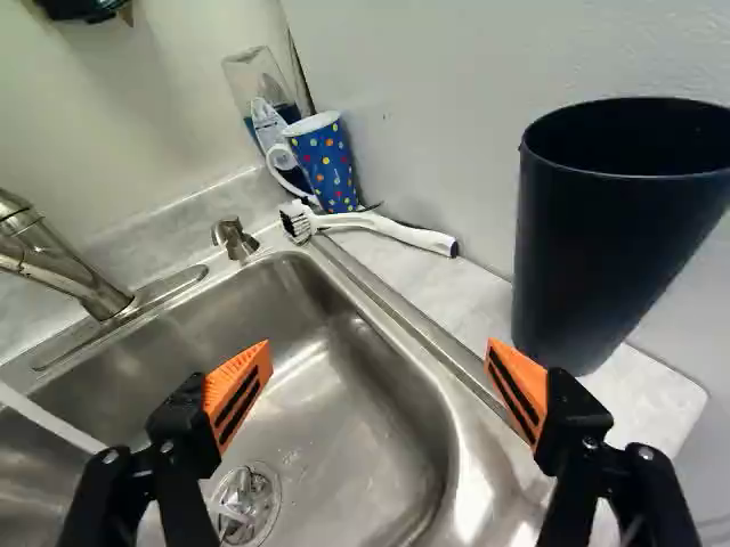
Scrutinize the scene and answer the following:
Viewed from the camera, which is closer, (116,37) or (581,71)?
(581,71)

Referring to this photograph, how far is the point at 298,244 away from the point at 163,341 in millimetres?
247

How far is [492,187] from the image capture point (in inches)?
9.83

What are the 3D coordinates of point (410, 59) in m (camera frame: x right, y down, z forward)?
(0.031, -0.208, 0.249)

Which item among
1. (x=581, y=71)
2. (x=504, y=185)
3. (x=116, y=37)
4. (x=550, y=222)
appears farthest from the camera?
(x=116, y=37)

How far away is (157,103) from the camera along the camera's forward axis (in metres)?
0.394

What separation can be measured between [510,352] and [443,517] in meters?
0.115

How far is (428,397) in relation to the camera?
234mm

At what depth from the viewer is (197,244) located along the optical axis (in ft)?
1.599

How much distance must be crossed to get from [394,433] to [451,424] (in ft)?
0.707

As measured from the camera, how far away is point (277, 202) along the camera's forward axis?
1.741 feet

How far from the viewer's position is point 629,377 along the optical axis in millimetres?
198

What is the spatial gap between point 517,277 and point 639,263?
6.9 cm

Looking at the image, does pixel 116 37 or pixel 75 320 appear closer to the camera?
pixel 116 37

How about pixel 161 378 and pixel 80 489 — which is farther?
pixel 161 378

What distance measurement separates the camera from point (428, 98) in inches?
10.06

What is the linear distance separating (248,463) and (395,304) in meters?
0.360

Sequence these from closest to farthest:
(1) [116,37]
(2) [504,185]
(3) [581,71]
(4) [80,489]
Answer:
1. (4) [80,489]
2. (3) [581,71]
3. (2) [504,185]
4. (1) [116,37]

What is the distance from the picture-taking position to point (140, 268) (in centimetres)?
45.5

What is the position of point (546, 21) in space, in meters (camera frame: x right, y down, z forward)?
(0.100, -0.154, 0.154)

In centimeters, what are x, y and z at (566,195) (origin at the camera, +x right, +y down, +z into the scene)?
(8.0, -3.7, 11.3)

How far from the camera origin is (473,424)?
0.657 feet

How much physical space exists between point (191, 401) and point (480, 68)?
0.276 m
